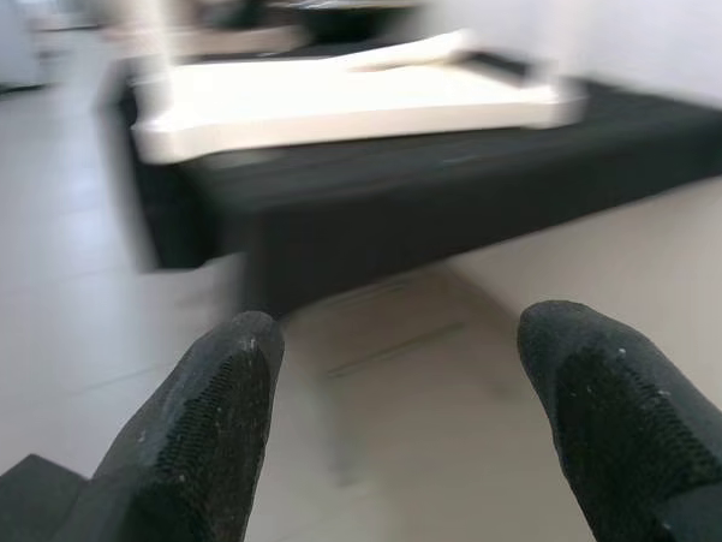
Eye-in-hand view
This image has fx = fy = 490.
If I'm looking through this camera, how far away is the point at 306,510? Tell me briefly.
It's 87.2 cm away.
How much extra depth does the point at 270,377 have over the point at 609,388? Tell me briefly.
It's 2.0 cm farther away.
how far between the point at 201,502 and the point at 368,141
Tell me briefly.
54.2 cm
